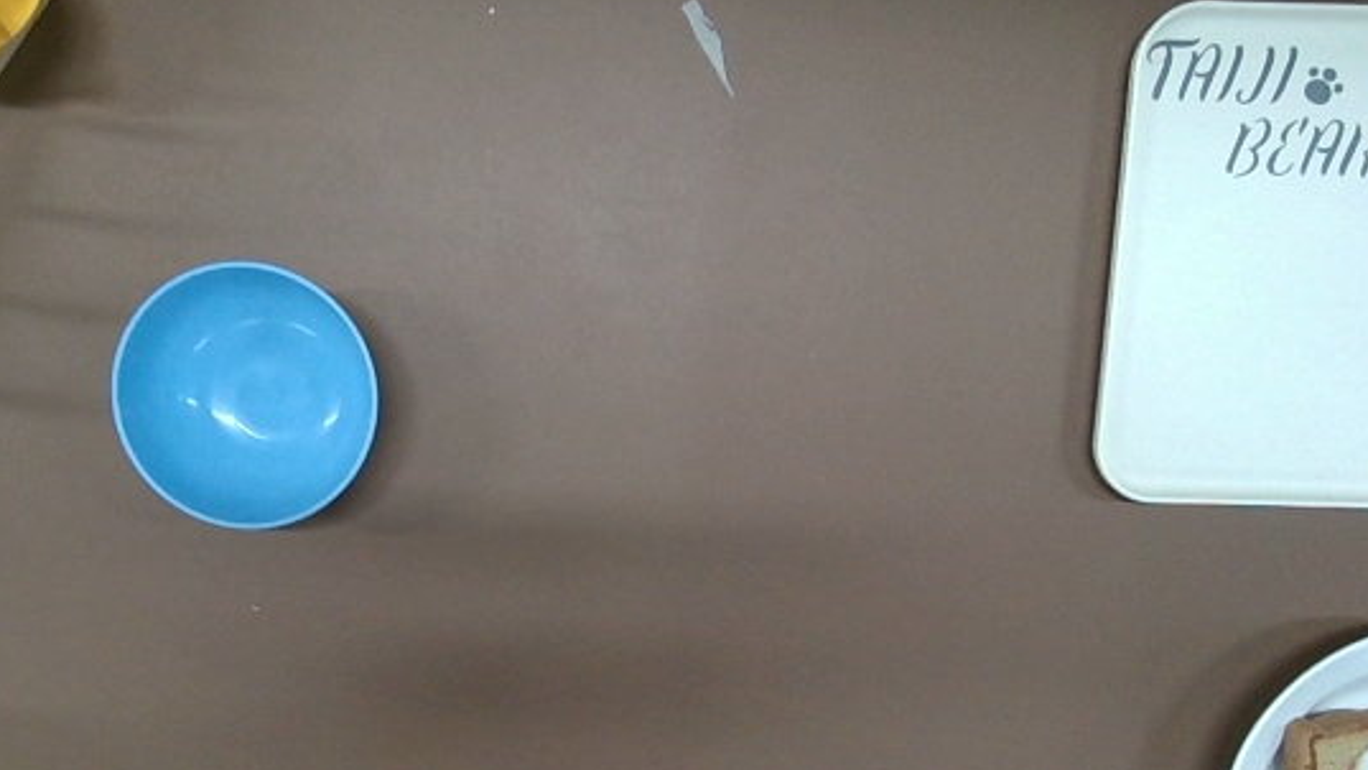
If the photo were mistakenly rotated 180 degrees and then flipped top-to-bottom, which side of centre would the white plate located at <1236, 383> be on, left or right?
left
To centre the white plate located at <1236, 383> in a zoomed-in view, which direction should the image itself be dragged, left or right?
left
